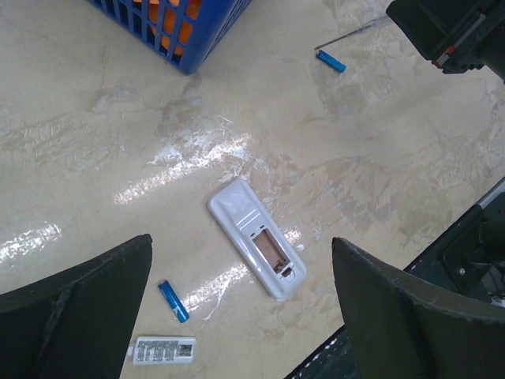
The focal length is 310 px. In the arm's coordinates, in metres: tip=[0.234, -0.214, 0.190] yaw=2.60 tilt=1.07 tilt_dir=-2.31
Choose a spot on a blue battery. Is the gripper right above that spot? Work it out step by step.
Blue battery: pixel (179, 311)
Going straight down, the gripper lands at: (188, 247)
Gap right in the picture ≈ -0.007 m
Gap up in the picture ≈ -0.060 m
Picture right, in the arm's axes = (cos(yaw), sin(yaw)) = (cos(2.60), sin(2.60)) = (-0.857, 0.516)
Picture up, in the arm's axes = (-sin(yaw), cos(yaw)) = (-0.516, -0.857)
Move = gap right * picture right + gap up * picture up = -0.007 * (-0.857, 0.516) + (-0.060) * (-0.516, -0.857) = (0.037, 0.048) m
New position = tip + move = (0.234, -0.214) + (0.037, 0.048) = (0.271, -0.166) m
Distance to move = sqrt(0.037^2 + 0.048^2) = 0.061 m
Lined up (within 0.02 m)? 0.061 >= 0.02, so no
